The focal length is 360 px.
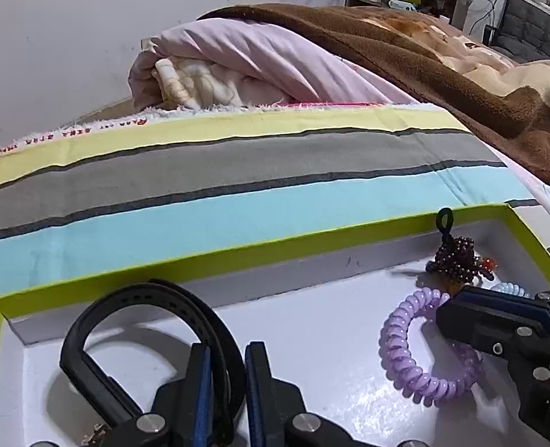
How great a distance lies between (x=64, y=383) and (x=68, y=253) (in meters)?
0.07

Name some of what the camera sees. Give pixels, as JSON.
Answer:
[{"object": "black strap bracelet", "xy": [137, 321]}]

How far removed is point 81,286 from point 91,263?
1.82 inches

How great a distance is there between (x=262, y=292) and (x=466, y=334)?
3.77 inches

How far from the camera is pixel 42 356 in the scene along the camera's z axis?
0.386 feet

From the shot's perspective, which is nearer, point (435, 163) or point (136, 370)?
point (136, 370)

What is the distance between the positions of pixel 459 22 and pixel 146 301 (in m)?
2.47

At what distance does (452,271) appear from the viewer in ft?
0.56

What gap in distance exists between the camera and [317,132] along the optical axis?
0.27 metres

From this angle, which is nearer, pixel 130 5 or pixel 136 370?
pixel 136 370

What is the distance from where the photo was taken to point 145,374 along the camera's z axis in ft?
0.40

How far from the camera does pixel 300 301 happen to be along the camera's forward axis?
0.16 meters

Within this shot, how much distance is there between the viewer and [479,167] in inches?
10.88

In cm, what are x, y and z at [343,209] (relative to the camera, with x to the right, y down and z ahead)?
(4.1, -0.9, 21.0)

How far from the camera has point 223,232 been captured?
184 mm

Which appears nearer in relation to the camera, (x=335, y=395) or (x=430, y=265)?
(x=335, y=395)

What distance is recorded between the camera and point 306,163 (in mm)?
236

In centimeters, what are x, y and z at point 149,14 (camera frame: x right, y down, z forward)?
(-40.9, -75.5, 104.9)
